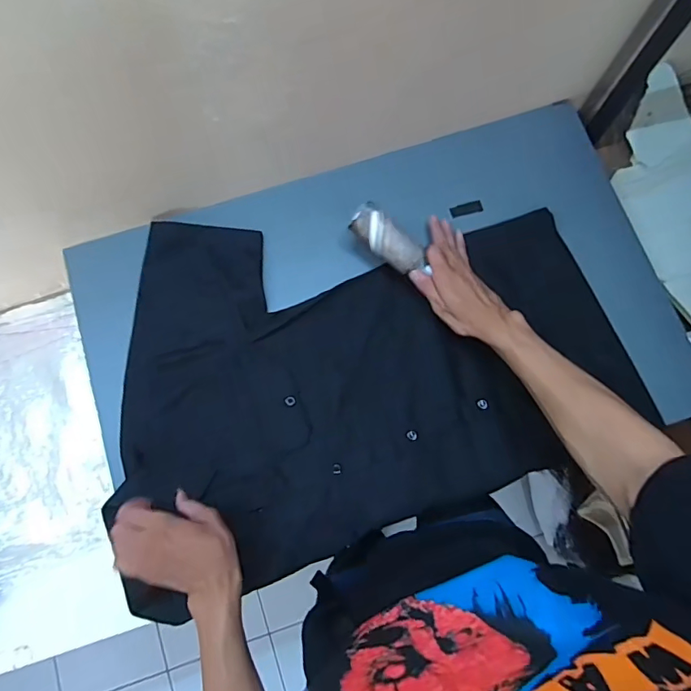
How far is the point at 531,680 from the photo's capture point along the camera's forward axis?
0.982 ft

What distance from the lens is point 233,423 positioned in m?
0.670

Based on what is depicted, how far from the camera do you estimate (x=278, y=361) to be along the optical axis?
68.6 centimetres

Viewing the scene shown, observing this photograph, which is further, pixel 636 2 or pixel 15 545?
pixel 15 545

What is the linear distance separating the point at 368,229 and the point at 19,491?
2.333ft

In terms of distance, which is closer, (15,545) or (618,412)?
(618,412)

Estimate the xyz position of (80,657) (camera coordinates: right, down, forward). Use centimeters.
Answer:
(-86.5, 101.9, 158.4)

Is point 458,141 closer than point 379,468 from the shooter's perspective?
No

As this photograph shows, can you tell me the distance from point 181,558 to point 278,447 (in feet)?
0.593

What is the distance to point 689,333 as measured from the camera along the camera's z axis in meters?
0.704

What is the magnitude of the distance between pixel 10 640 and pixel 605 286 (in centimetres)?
105.1

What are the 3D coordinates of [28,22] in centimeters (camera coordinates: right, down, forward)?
(-40.1, -40.8, 61.2)

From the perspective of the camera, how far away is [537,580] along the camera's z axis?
429 mm

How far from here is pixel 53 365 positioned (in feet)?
2.759

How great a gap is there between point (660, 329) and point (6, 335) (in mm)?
1071

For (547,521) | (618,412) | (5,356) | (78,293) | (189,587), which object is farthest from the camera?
(547,521)

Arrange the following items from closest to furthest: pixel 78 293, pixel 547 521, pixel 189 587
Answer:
pixel 189 587 < pixel 78 293 < pixel 547 521

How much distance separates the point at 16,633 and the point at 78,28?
0.887 metres

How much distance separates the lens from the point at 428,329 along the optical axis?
680mm

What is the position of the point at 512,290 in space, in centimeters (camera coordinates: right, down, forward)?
(25.4, -8.3, 73.7)

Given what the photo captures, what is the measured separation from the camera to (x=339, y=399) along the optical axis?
0.669 metres

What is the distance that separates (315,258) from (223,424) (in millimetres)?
272

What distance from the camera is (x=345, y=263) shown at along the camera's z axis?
71.6 cm
